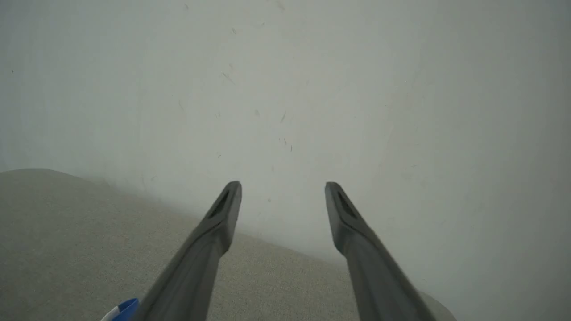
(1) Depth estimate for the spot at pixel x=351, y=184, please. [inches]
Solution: 20.2 inches
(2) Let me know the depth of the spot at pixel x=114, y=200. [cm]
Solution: 48.9 centimeters
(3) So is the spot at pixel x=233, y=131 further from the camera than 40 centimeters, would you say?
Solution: Yes
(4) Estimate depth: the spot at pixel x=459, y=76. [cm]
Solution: 41.5 centimeters
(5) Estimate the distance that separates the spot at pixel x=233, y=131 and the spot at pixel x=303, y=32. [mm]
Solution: 268 millimeters
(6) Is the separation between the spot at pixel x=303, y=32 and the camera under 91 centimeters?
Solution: Yes
